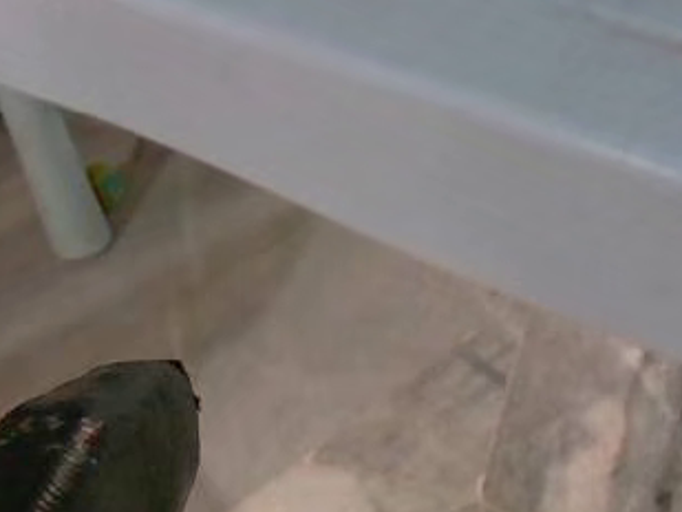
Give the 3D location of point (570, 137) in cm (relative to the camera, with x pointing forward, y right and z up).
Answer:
(14.4, 3.7, 1.9)

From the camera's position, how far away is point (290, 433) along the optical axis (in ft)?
3.37

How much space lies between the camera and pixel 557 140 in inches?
5.73

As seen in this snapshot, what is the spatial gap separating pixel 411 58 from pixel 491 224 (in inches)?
1.28

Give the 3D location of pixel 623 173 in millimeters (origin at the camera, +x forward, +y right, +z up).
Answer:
(140, 44, 13)

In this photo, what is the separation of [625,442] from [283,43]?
876mm

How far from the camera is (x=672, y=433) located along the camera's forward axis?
954 millimetres

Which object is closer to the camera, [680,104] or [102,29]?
[680,104]

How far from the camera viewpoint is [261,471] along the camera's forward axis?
99.7cm

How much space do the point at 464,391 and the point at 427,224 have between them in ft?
2.90

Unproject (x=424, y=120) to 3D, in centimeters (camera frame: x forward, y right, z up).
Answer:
(16.1, 1.5, 2.3)

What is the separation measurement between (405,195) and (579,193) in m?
0.04

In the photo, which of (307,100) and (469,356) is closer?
(307,100)

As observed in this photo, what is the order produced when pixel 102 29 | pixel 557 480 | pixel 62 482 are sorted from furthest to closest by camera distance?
1. pixel 557 480
2. pixel 102 29
3. pixel 62 482

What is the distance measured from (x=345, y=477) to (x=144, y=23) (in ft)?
2.71

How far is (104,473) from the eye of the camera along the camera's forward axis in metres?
0.07

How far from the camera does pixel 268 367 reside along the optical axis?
1.10 meters

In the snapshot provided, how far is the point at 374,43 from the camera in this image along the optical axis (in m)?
0.17

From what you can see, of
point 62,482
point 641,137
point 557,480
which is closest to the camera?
point 62,482

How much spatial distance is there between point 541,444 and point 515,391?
7.8 centimetres

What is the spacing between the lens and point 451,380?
104.6cm

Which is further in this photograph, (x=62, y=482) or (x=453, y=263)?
(x=453, y=263)

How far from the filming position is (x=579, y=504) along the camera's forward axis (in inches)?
35.74
